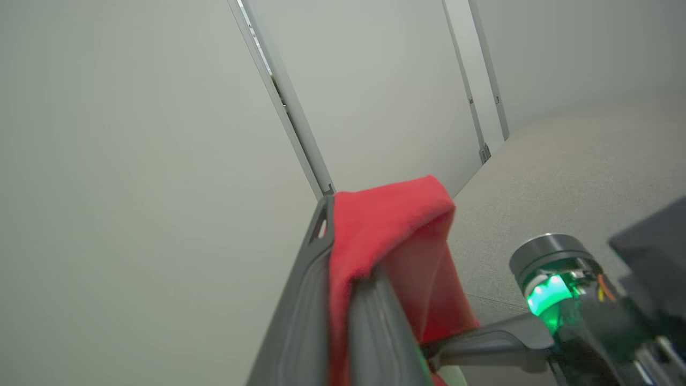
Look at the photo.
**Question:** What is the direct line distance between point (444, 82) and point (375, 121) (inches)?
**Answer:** 22.7in

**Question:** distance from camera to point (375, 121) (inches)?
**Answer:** 36.6in

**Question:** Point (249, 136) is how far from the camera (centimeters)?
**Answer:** 63.0cm

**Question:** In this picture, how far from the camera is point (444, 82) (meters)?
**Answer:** 1.269m

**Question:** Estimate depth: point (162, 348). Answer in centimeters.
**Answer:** 48.9cm

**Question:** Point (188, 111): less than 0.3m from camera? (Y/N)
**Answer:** N

